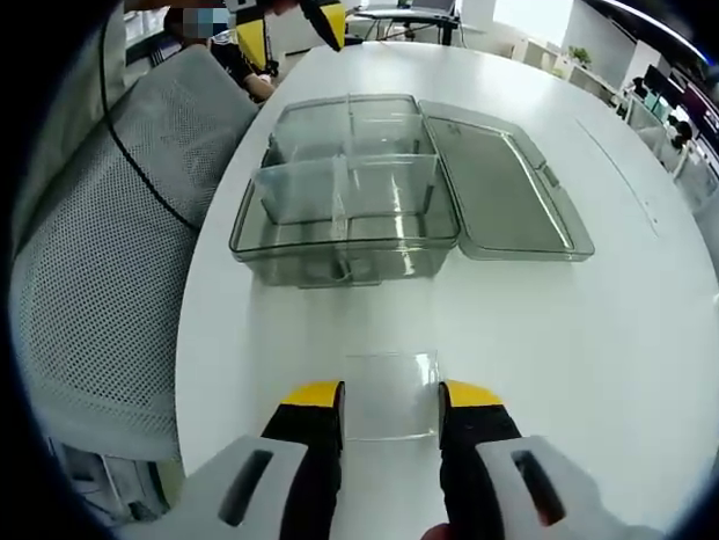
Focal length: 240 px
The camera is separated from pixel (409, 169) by 13.2 centimeters.
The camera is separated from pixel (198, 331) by 14.3 centimeters.
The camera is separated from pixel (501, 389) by 11.2 centimeters.
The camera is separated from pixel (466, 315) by 13.5 centimeters.
